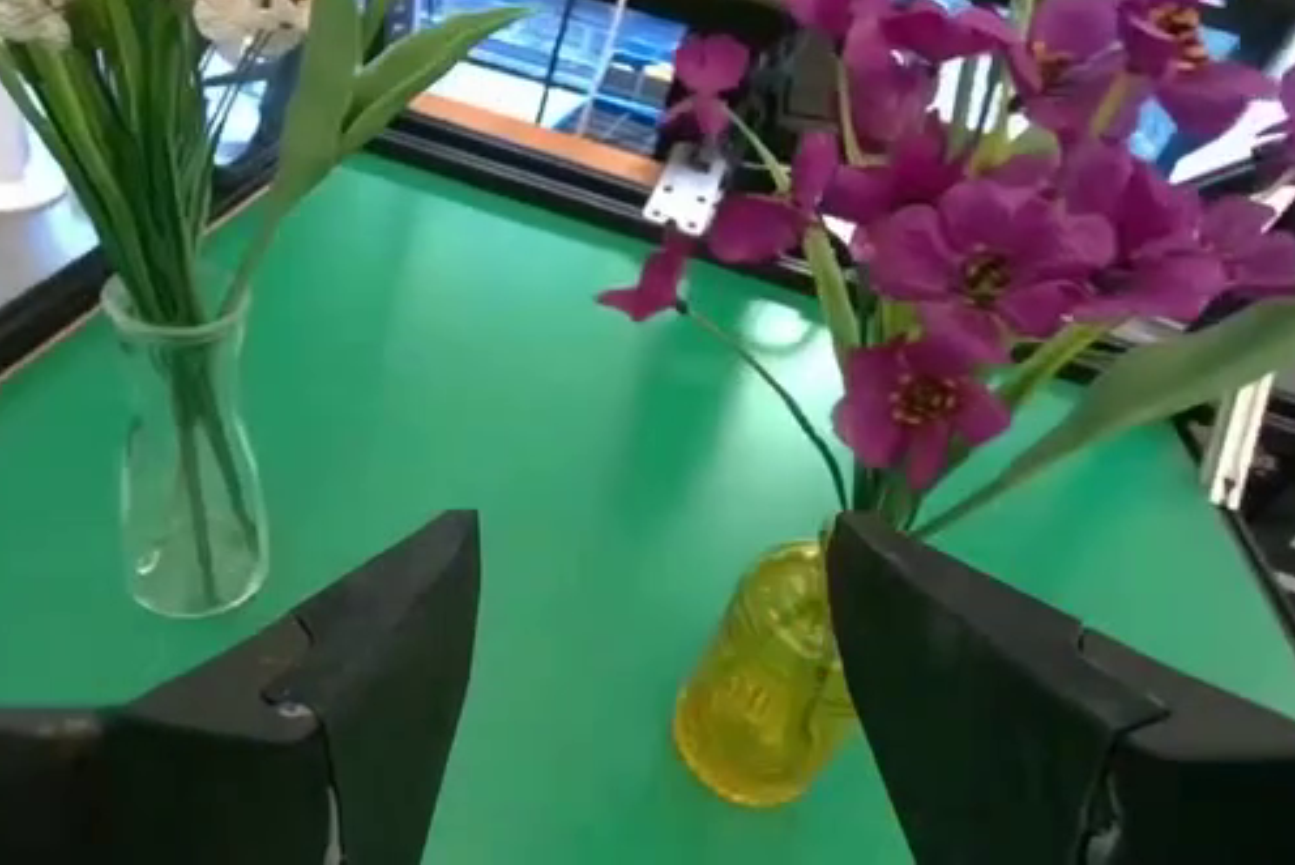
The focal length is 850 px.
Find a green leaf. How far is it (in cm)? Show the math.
Pixel: (1181, 372)
Edges: (1130, 354), (1159, 416)
Apparent span = sqrt((1159 - 1130)**2 + (416 - 354)**2) = 68 px
True span ~ 1.7 cm
Depth = focal length * true span / apparent span = 850 * 1.7 / 68 = 21.2 cm
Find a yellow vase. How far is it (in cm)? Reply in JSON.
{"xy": [763, 719], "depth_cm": 30.6}
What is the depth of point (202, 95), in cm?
23.2
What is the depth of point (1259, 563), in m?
0.544
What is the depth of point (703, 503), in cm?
47.6
